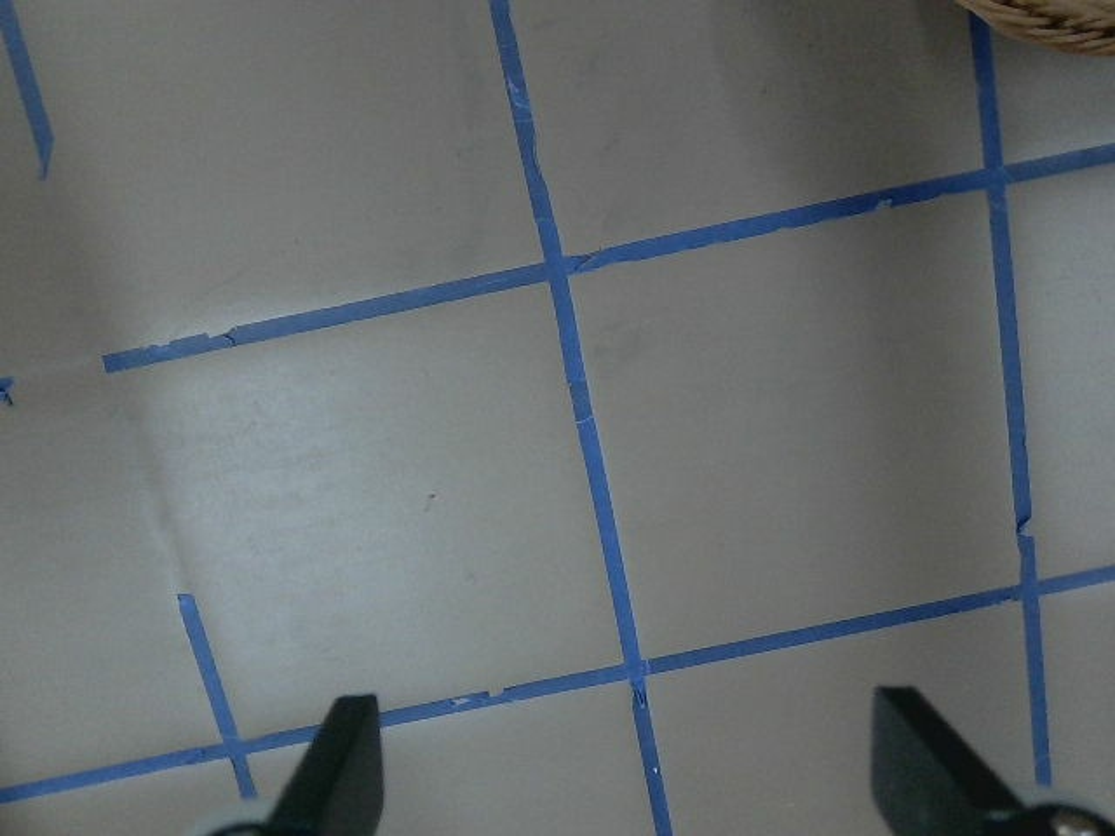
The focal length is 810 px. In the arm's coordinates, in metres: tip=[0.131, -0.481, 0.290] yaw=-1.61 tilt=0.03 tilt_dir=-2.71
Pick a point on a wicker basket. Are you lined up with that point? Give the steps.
Wicker basket: pixel (1077, 26)
Going straight down, the gripper lands at: (575, 447)
Error right in the picture ≈ 0.213 m
Error up in the picture ≈ 0.190 m
Picture right, in the arm's axes = (cos(yaw), sin(yaw)) = (cos(-1.61), sin(-1.61)) = (-0.039, -0.999)
Picture up, in the arm's axes = (-sin(yaw), cos(yaw)) = (0.999, -0.039)
Move = error right × picture right + error up × picture up = 0.213 × (-0.039, -0.999) + 0.190 × (0.999, -0.039) = (0.182, -0.220) m
Target = tip + move = (0.131, -0.481) + (0.182, -0.220) = (0.313, -0.701) m
Distance to move = √(0.182² + (-0.220)²) = 0.286 m
Lined up (within 0.02 m)? 0.286 ≥ 0.02, so no
